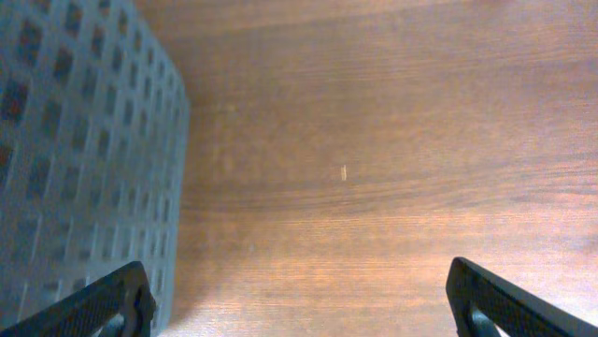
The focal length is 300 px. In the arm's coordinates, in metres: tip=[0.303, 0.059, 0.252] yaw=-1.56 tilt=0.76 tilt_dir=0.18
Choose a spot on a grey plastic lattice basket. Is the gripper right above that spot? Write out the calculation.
Grey plastic lattice basket: at (94, 104)
Going straight down, the gripper lands at: (334, 264)
Offset right in the picture ≈ -0.162 m
Offset up in the picture ≈ 0.110 m
Picture right, in the arm's axes = (cos(yaw), sin(yaw)) = (cos(-1.56), sin(-1.56)) = (0.011, -1.000)
Picture up, in the arm's axes = (-sin(yaw), cos(yaw)) = (1.000, 0.011)
Move = offset right · picture right + offset up · picture up = -0.162 · (0.011, -1.000) + 0.110 · (1.000, 0.011) = (0.108, 0.163) m
Goal = tip + move = (0.303, 0.059) + (0.108, 0.163) = (0.411, 0.222) m
Distance to move = √(0.108² + 0.163²) = 0.196 m
Lined up (within 0.02 m)? 0.196 ≥ 0.02, so no
